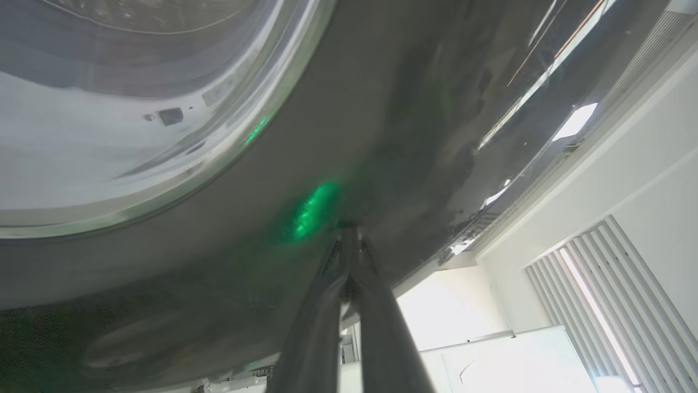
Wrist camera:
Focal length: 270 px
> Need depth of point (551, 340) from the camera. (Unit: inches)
It's 55 inches away.
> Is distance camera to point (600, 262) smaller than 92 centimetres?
no
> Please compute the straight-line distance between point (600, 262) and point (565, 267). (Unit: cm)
Just about 27 centimetres.
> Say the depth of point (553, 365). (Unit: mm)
Estimated at 1339 millimetres.
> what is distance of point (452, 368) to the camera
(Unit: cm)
I'd estimate 133 centimetres.
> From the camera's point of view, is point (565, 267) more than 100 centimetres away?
yes
